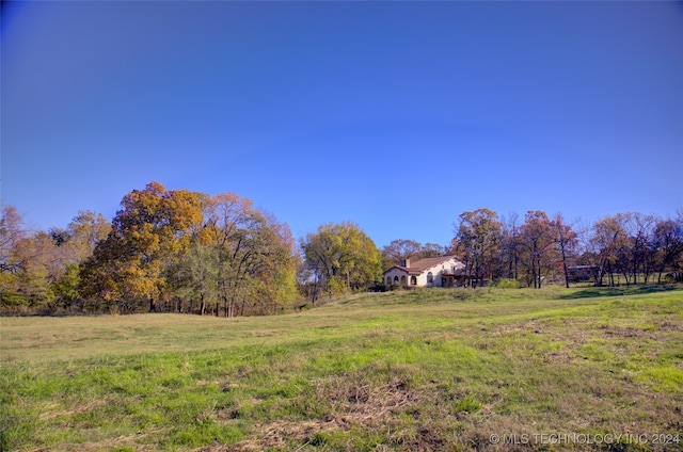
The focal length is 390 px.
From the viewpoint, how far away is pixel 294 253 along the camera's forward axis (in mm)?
49719

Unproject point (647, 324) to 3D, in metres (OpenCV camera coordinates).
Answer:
(8.57, 2.77, 10.79)

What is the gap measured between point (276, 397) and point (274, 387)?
48 cm

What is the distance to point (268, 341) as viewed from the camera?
1266 cm

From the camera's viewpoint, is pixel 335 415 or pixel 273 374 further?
pixel 273 374

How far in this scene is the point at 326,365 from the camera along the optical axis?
825cm

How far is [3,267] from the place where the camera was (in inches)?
1363

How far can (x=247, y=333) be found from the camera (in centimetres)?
1659

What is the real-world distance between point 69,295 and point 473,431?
49.3 meters

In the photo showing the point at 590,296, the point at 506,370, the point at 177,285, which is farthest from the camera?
the point at 177,285

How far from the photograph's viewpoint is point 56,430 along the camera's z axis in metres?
5.49

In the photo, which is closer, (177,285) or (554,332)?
(554,332)

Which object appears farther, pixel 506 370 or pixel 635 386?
pixel 506 370

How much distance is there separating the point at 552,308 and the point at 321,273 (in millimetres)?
49465

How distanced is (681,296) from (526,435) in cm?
1803

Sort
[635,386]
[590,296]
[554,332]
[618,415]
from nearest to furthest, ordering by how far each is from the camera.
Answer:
[618,415], [635,386], [554,332], [590,296]

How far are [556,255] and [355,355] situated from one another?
5134 centimetres

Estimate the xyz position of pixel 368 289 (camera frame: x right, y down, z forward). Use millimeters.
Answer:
(4863, 11346, 68812)

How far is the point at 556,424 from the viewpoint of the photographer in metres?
4.82

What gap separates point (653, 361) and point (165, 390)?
29.7 feet

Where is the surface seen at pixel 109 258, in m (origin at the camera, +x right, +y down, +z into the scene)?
(-19.40, 2.72, 32.19)

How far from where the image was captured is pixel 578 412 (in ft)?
16.9

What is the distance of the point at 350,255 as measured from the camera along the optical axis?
65.4 metres
